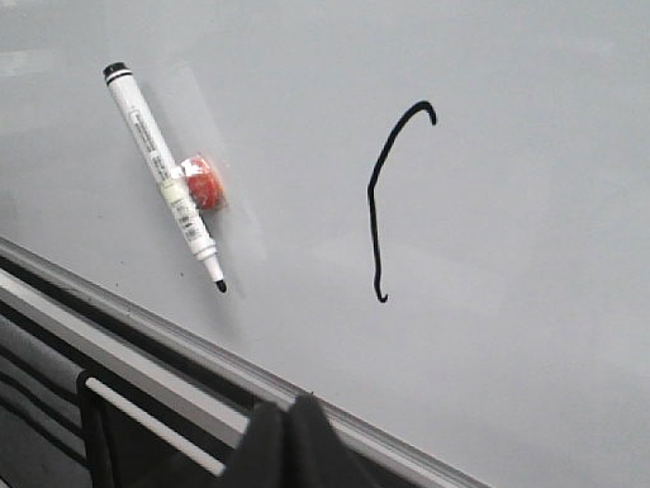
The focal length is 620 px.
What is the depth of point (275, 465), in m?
0.088
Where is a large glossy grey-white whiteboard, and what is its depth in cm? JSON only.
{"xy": [526, 353], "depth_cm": 25.8}
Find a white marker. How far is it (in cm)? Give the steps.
Location: (171, 181)
Edges: (112, 65), (225, 290)
Span in pixels = sqrt((225 - 112)**2 + (290 - 65)**2) = 252 px
Actual span ~ 13.6 cm
Depth = focal length * actual span / span in pixels = 620 * 13.6 / 252 = 33.5 cm
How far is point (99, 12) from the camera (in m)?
0.376
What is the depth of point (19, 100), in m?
0.479
